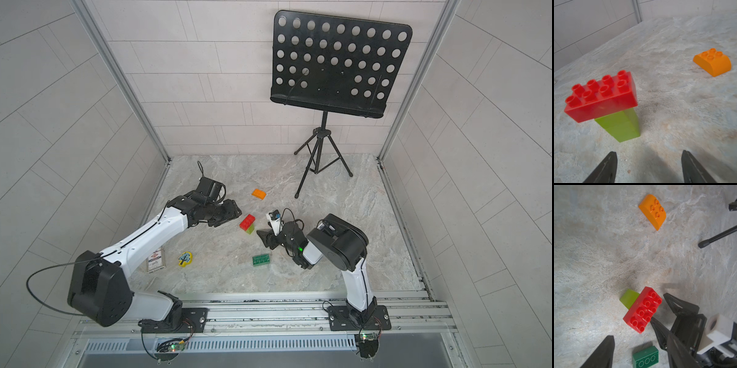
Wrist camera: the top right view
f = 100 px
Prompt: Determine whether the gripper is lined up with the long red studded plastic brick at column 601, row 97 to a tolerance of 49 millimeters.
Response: No.

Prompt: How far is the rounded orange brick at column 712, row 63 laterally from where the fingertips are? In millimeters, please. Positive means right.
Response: 107

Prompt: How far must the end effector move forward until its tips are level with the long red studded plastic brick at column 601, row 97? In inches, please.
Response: 0.6

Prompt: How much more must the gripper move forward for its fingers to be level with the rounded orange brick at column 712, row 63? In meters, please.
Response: 0.116

